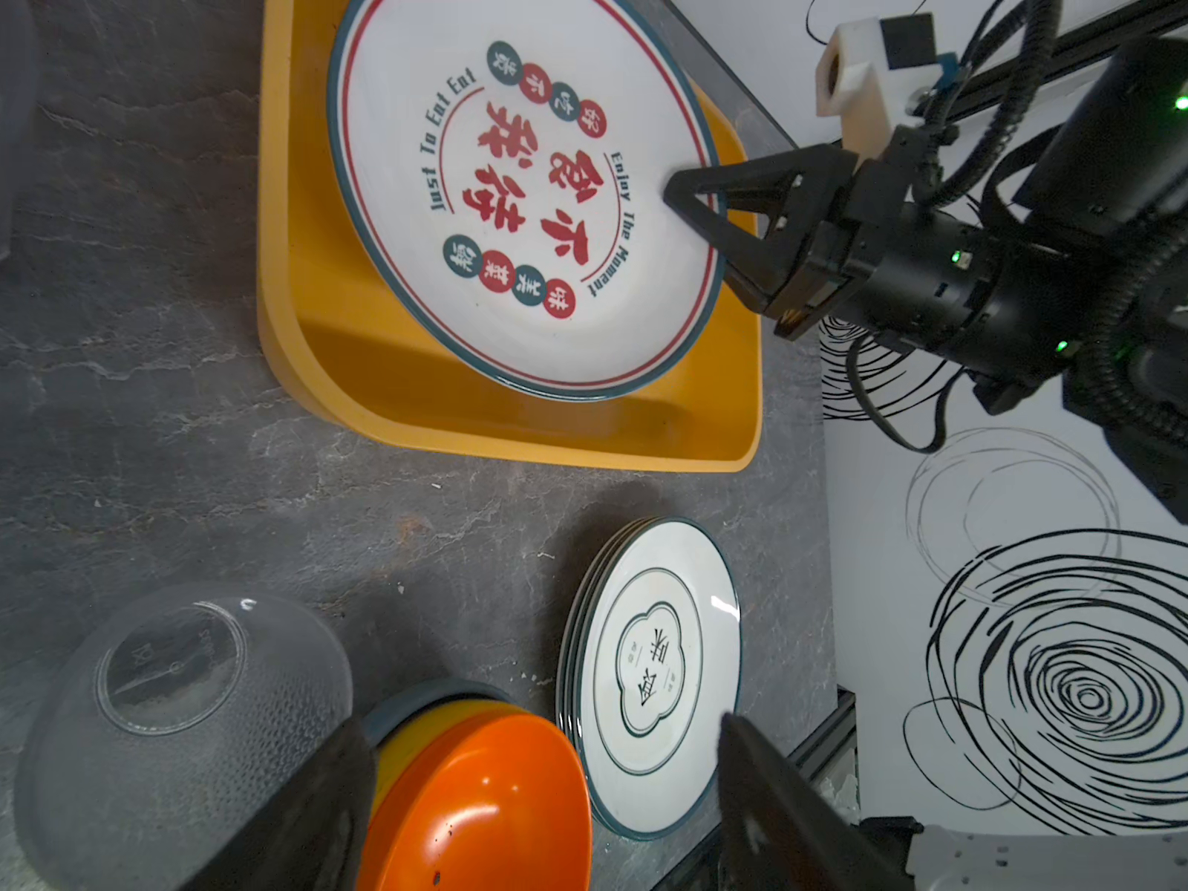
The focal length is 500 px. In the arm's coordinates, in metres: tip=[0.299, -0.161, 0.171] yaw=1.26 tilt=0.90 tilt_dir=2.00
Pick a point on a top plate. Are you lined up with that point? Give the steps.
Top plate: pixel (515, 122)
Where the gripper would land, going straight down: (274, 609)
Error right in the picture ≈ 0.075 m
Error up in the picture ≈ 0.209 m
Picture right, in the arm's axes = (cos(yaw), sin(yaw)) = (cos(1.26), sin(1.26)) = (0.306, 0.952)
Picture up, in the arm's axes = (-sin(yaw), cos(yaw)) = (-0.952, 0.306)
Move = error right × picture right + error up × picture up = 0.075 × (0.306, 0.952) + 0.209 × (-0.952, 0.306) = (-0.176, 0.135) m
New position = tip + move = (0.299, -0.161) + (-0.176, 0.135) = (0.123, -0.026) m
Length of the move = √((-0.176)² + 0.135²) = 0.222 m
Lined up (within 0.02 m)? 0.222 ≥ 0.02, so no
